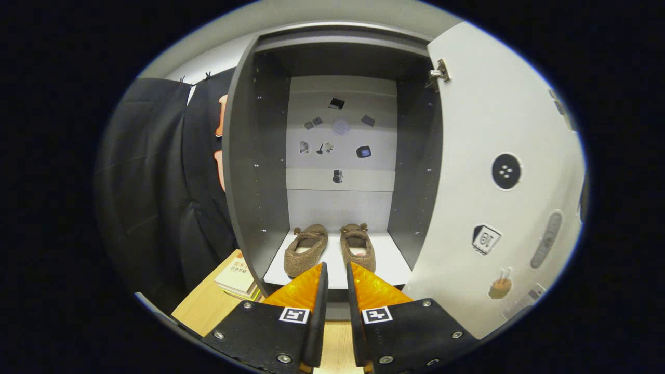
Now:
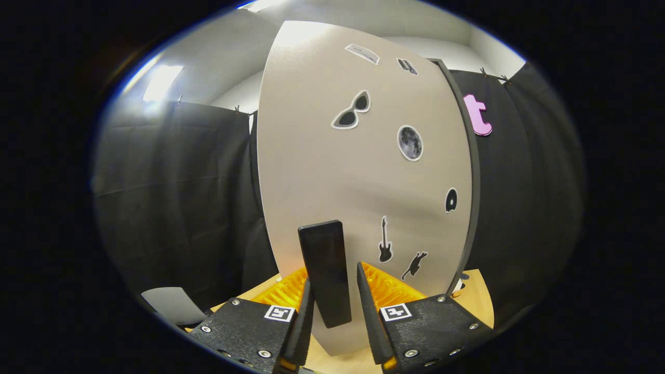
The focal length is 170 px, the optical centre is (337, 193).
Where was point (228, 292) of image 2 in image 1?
[177, 291]
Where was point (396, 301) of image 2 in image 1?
on the gripper
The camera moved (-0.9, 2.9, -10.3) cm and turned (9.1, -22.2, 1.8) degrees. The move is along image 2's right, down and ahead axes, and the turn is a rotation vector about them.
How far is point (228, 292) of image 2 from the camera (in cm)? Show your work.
In image 1: (177, 291)
Lens distortion: too large to triangulate
Depth by eye ~ 74.7 cm
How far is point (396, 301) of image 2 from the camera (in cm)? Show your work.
In image 1: it moves with the camera, so can't triangulate
Depth by eye ~ 7.8 cm
